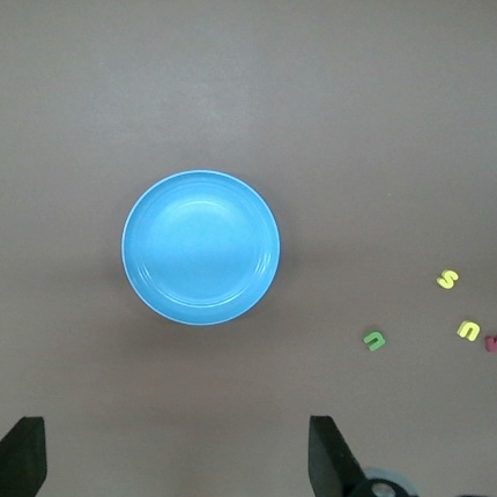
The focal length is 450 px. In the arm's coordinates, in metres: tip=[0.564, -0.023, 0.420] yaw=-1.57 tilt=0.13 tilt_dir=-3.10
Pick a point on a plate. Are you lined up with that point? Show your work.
Plate: at (201, 247)
Where the gripper would land: (196, 233)
Gap right in the picture ≈ 0.006 m
Gap up in the picture ≈ -0.018 m
Picture right, in the arm's axes = (cos(yaw), sin(yaw)) = (cos(-1.57), sin(-1.57)) = (0.001, -1.000)
Picture up, in the arm's axes = (-sin(yaw), cos(yaw)) = (1.000, 0.001)
Move = gap right * picture right + gap up * picture up = 0.006 * (0.001, -1.000) + (-0.018) * (1.000, 0.001) = (-0.018, -0.006) m
Goal = tip + move = (0.564, -0.023) + (-0.018, -0.006) = (0.546, -0.029) m
Length of the move = sqrt((-0.018)^2 + (-0.006)^2) = 0.019 m
Lined up (within 0.02 m)? 0.019 < 0.02, so yes
